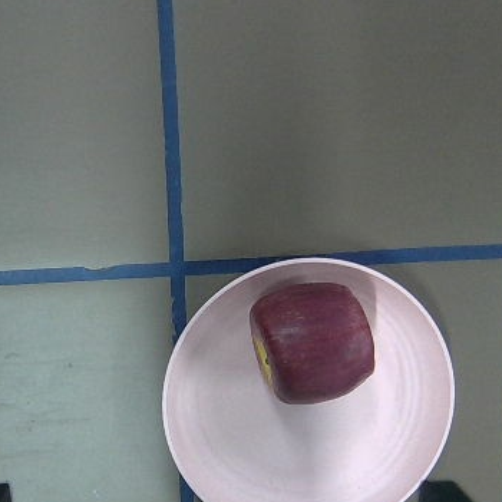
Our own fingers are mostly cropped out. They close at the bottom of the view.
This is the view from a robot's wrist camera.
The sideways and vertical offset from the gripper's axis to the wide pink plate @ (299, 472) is 78 millimetres right and 123 millimetres down.
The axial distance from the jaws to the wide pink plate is 305 millimetres.
